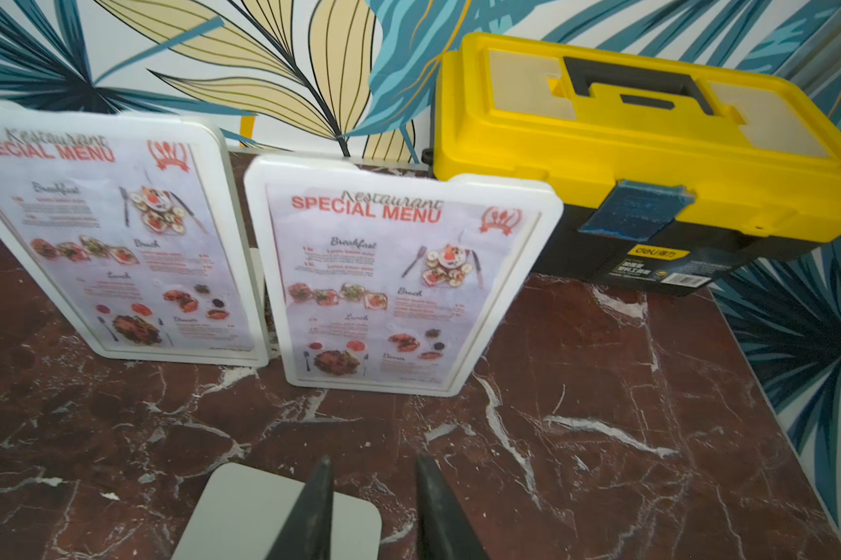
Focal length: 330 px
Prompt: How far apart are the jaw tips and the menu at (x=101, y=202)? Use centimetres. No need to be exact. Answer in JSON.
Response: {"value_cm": 24}

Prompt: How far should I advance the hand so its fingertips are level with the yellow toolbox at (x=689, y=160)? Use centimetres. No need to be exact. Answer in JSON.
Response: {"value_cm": 22}

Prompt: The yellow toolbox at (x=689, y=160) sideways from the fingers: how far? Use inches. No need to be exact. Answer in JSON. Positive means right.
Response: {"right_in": 10}

